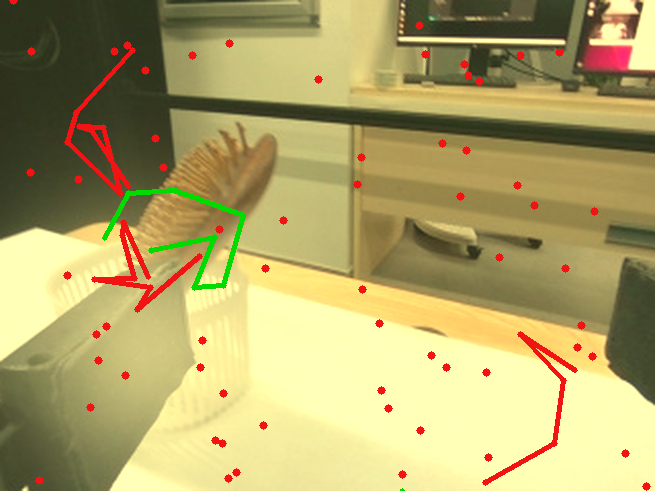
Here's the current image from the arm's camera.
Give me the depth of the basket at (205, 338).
Close to 28.2 centimetres.
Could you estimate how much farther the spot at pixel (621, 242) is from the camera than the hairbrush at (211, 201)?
By about 100.6 centimetres.
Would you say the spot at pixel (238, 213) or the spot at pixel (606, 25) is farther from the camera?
It would be the spot at pixel (606, 25).
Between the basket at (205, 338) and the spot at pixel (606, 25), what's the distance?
Best guess: 155.3 centimetres.
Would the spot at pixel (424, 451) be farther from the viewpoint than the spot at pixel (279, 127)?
No
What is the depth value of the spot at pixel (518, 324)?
Approximately 44.6 centimetres.
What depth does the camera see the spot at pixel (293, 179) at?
I'd say 159.3 centimetres.
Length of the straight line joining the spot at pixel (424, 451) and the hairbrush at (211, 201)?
My estimate is 20.5 centimetres.
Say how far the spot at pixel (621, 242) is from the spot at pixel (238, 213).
Straight line: 134.6 centimetres.
